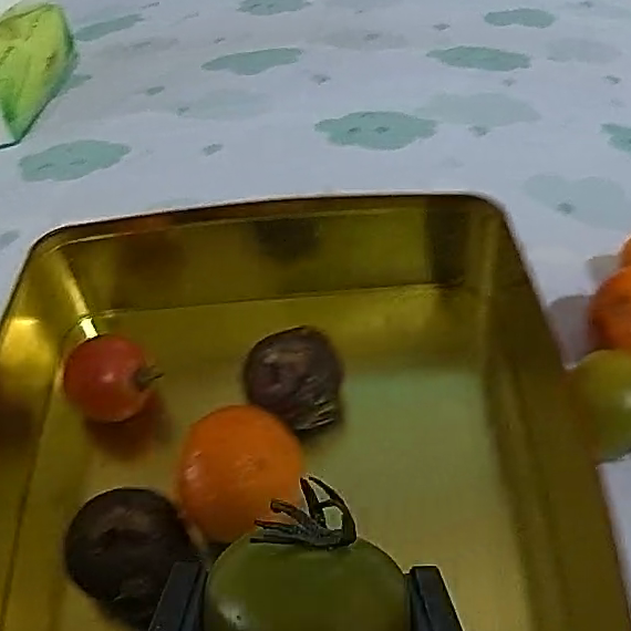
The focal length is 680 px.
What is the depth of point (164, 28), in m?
0.492
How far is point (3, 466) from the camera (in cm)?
20.6
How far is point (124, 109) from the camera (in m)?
0.401
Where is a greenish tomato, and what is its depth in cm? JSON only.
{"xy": [308, 608], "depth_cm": 10.2}
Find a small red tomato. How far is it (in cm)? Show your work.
Position in the image: (111, 373)
Opposite edges: (77, 346), (141, 410)
Size in the image = √((141 − 77)² + (410 − 346)²) = 91 px
Real size ≈ 3.2 cm
Distance = focal length × real size / size in the image = 680 × 3.2 / 91 = 23.9 cm
